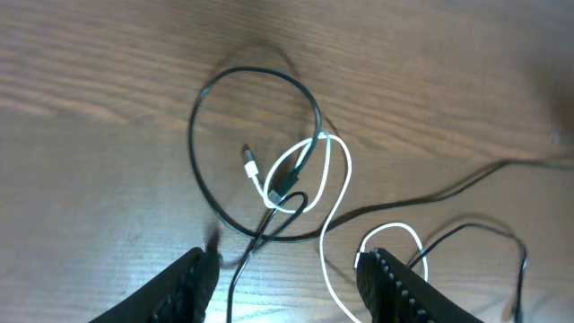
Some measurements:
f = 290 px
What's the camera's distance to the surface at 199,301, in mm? 90 millimetres
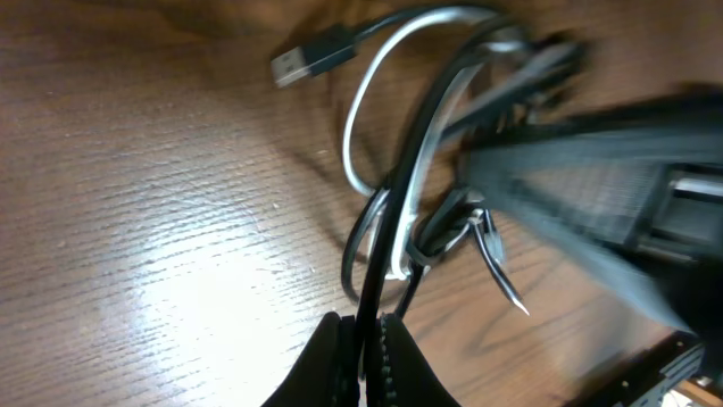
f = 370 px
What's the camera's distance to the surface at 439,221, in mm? 215 millimetres
